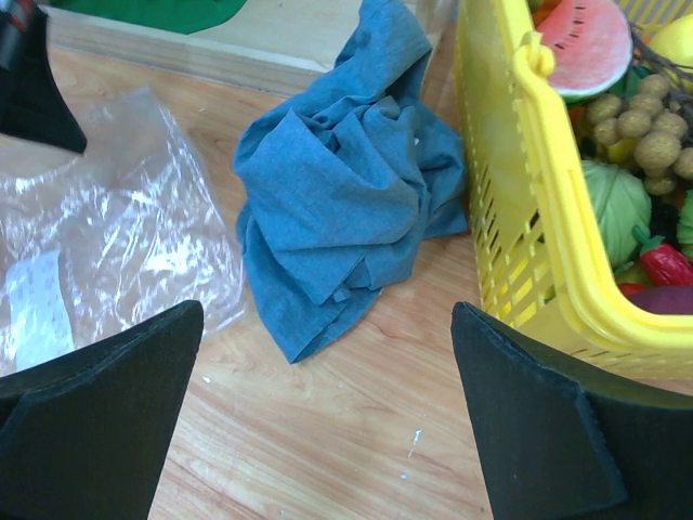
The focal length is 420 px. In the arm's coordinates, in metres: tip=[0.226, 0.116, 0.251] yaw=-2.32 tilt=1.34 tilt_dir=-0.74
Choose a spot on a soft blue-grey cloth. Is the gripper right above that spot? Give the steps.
Soft blue-grey cloth: at (338, 186)
Spot straight below the gripper: (338, 408)
Gap right in the picture ≈ 0.000 m
Gap up in the picture ≈ 0.142 m
Picture right, in the arm's axes = (cos(yaw), sin(yaw)) = (cos(-2.32), sin(-2.32)) = (-0.681, -0.732)
Picture up, in the arm's axes = (-sin(yaw), cos(yaw)) = (0.732, -0.681)
Move = gap right · picture right + gap up · picture up = 0.000 · (-0.681, -0.732) + 0.142 · (0.732, -0.681) = (0.104, -0.097) m
Target = tip + move = (0.226, 0.116) + (0.104, -0.097) = (0.330, 0.019) m
Distance to move = √(0.104² + (-0.097)²) = 0.142 m
Lined up (within 0.02 m)? 0.142 ≥ 0.02, so no
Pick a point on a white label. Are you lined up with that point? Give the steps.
White label: at (41, 333)
Spot straight below the gripper: (338, 408)
Gap right in the picture ≈ -0.288 m
Gap up in the picture ≈ 0.068 m
Picture right, in the arm's axes = (cos(yaw), sin(yaw)) = (cos(-2.32), sin(-2.32)) = (-0.681, -0.732)
Picture up, in the arm's axes = (-sin(yaw), cos(yaw)) = (0.732, -0.681)
Move = gap right · picture right + gap up · picture up = -0.288 · (-0.681, -0.732) + 0.068 · (0.732, -0.681) = (0.246, 0.165) m
Target = tip + move = (0.226, 0.116) + (0.246, 0.165) = (0.472, 0.281) m
Distance to move = √(0.246² + 0.165²) = 0.296 m
Lined up (within 0.02 m)? 0.296 ≥ 0.02, so no
